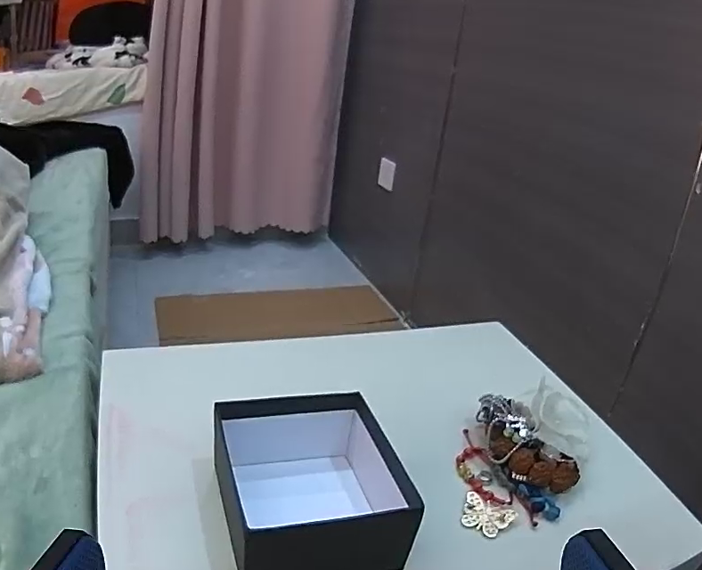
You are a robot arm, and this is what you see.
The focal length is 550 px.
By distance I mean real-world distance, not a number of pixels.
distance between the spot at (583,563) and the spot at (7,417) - 443 millimeters
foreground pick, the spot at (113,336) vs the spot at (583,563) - the spot at (583,563)
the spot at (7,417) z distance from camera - 380 millimeters
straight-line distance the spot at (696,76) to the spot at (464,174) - 665 millimeters
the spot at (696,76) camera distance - 683 millimeters
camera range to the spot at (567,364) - 979 millimeters
